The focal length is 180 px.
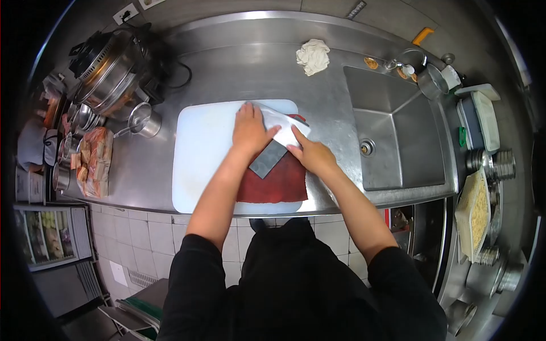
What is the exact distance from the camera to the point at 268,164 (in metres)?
0.474

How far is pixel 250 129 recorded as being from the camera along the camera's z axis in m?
0.421

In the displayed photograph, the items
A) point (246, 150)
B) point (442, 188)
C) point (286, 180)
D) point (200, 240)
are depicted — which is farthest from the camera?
point (442, 188)

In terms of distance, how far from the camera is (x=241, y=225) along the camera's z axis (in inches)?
53.91

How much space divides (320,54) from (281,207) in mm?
608

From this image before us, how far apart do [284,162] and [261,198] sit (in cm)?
11.7

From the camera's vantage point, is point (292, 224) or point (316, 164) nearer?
point (316, 164)

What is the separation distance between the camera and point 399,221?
3.496 feet

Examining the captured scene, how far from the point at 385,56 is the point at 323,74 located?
426 millimetres

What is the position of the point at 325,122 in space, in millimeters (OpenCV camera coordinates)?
(156, -171, 564)

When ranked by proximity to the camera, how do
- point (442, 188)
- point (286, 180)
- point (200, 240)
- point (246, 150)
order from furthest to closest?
point (442, 188), point (286, 180), point (246, 150), point (200, 240)

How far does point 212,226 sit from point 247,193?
7.07 inches

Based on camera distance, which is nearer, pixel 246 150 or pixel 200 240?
pixel 200 240

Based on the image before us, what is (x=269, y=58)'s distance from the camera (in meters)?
0.600

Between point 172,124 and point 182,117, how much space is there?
0.077 metres

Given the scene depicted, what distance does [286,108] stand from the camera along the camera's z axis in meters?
0.503

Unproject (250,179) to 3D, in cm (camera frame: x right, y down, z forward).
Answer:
(-8.3, 1.8, 48.7)

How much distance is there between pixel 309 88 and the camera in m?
0.588

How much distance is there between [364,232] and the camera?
0.321 meters

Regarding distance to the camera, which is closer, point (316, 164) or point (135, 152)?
point (316, 164)

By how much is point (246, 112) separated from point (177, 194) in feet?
1.066

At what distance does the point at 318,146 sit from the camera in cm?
42.9

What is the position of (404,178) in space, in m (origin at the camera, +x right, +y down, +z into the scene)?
(0.812, 0.038, 0.923)
